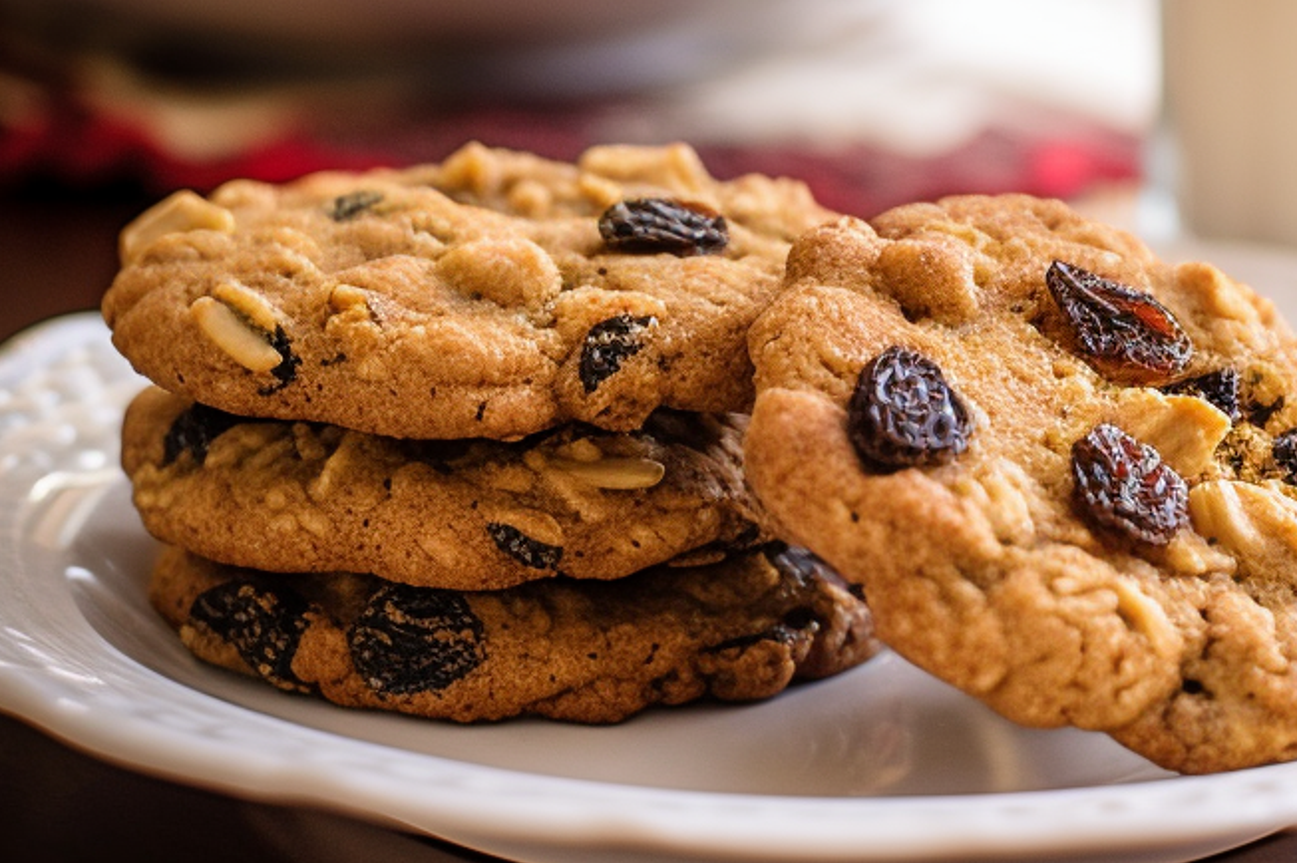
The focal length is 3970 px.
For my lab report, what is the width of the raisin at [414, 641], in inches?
Approx. 0.5 in.
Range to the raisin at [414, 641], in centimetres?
Approx. 33.2 cm.
